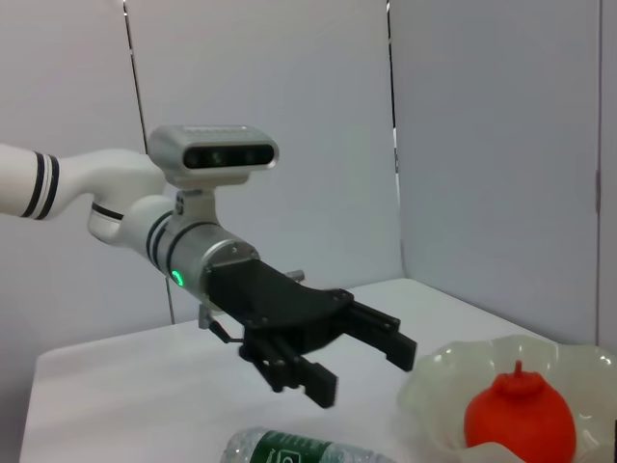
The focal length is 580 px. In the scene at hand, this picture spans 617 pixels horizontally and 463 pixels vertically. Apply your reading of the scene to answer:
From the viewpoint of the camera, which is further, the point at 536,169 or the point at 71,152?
the point at 71,152

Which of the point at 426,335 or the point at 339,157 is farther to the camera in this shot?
the point at 339,157

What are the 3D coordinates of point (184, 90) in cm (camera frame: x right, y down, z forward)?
(-18.9, -20.7, 85.0)

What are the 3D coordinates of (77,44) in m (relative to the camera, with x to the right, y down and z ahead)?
(-0.319, -0.253, 0.791)

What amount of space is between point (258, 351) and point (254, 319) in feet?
0.068

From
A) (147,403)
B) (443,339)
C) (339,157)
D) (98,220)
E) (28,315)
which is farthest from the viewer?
(339,157)

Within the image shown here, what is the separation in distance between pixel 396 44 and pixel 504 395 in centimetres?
62.8

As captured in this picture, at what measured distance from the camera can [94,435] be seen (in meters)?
0.591

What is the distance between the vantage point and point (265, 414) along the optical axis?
1.978 feet

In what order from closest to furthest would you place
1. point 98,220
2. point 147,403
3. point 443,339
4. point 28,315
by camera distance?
point 98,220
point 147,403
point 443,339
point 28,315

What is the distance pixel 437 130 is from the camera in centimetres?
87.5

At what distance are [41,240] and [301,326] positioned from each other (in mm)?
580

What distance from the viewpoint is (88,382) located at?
0.716 m

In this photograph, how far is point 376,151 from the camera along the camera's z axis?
0.975 meters

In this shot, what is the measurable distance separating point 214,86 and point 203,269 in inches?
19.61

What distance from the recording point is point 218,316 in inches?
35.65

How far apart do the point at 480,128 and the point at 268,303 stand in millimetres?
504

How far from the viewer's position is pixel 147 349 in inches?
31.59

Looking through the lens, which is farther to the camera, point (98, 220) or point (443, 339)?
point (443, 339)

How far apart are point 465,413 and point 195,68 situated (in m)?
0.595

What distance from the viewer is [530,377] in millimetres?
481

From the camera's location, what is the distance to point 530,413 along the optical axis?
1.535 feet

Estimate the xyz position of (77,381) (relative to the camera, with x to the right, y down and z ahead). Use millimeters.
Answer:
(-291, 182, 721)
